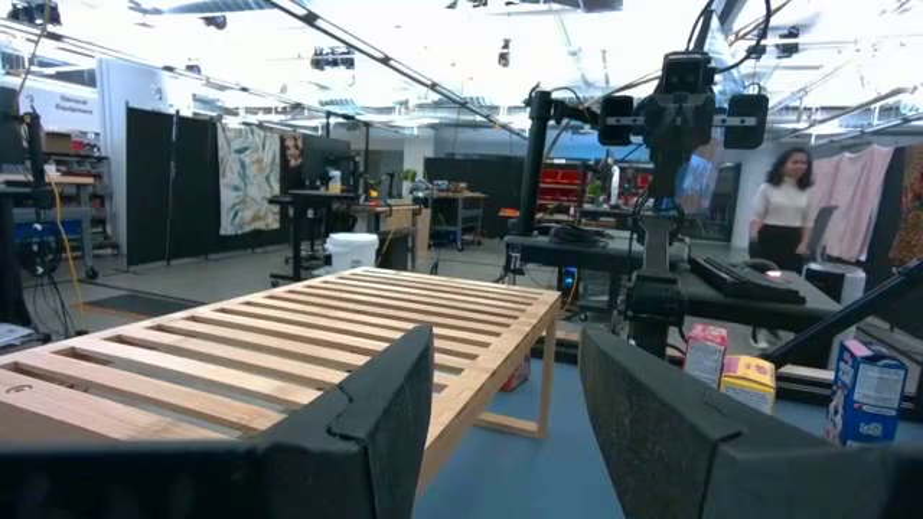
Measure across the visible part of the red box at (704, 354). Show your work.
True span ~ 2.9 cm
Edges: (687, 351), (723, 358)
Span in pixels = sqrt((723 - 687)**2 + (358 - 351)**2) = 37 px
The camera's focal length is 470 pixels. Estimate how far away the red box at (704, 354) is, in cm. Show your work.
Distance from the camera = focal length * true span / span in pixels = 470 * 2.9 / 37 = 36.8 cm
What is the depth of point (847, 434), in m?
0.499
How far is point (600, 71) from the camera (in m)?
4.322
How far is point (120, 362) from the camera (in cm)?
26.3
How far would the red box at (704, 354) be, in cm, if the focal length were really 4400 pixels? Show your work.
Distance from the camera = focal length * true span / span in pixels = 4400 * 2.9 / 37 = 344.9 cm
